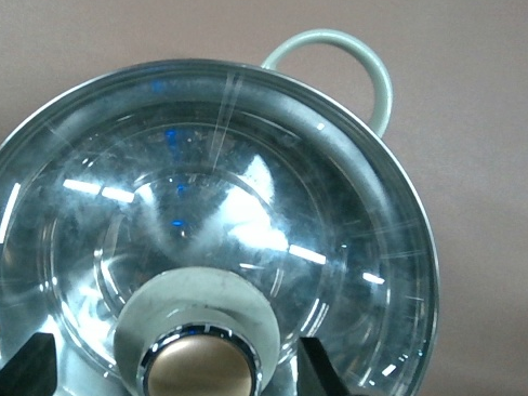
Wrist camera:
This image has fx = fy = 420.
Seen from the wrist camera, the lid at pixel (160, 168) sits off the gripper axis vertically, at 7.3 cm up.
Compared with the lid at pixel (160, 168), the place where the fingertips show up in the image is lower.
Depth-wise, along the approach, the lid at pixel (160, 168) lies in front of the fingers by 11.0 cm.
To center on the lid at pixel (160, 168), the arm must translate left.
